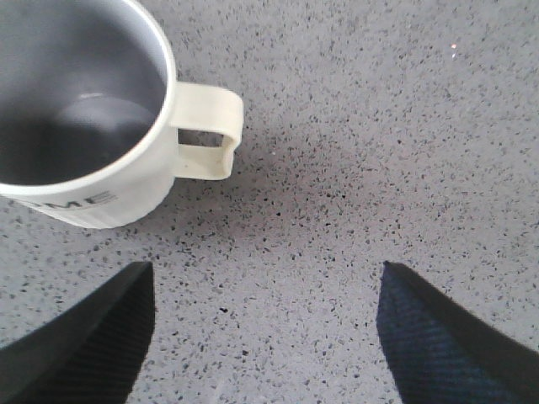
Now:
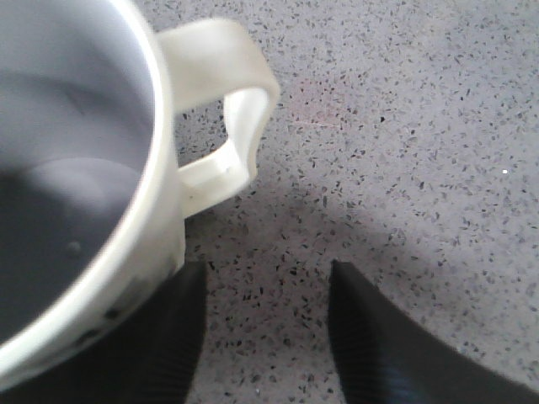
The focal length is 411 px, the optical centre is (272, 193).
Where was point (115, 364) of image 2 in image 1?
on the gripper
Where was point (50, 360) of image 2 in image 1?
on the gripper
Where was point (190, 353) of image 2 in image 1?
on the gripper
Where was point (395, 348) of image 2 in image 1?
on the gripper
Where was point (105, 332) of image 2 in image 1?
on the gripper
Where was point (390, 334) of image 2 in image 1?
on the gripper
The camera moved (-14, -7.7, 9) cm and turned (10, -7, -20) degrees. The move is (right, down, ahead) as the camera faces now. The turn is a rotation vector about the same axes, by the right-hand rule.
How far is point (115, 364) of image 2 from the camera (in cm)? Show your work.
In image 1: it moves with the camera, so can't triangulate
Depth ≈ 7.5 cm
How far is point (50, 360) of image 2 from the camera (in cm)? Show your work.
In image 1: it moves with the camera, so can't triangulate
Depth ≈ 6.8 cm
